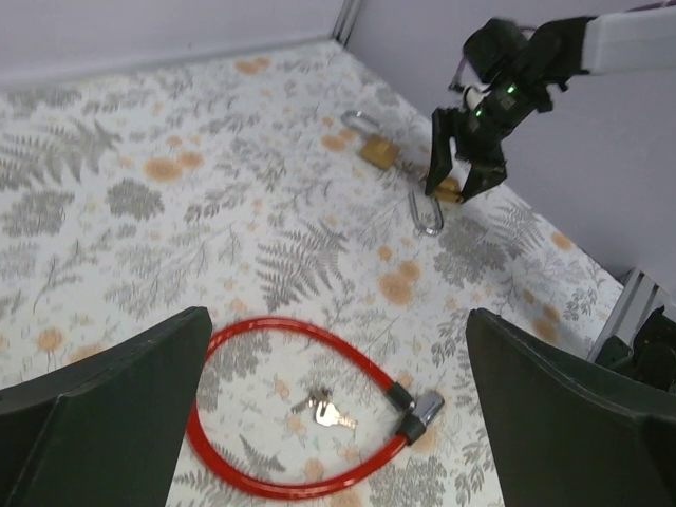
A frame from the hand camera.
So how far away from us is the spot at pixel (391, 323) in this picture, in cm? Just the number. 52.0
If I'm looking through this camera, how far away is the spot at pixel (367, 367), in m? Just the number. 0.466
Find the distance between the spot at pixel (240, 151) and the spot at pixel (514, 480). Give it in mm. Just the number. 566
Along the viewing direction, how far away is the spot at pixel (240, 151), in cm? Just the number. 61.2
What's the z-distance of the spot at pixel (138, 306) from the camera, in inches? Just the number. 16.9
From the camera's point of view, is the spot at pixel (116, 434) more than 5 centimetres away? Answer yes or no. Yes.
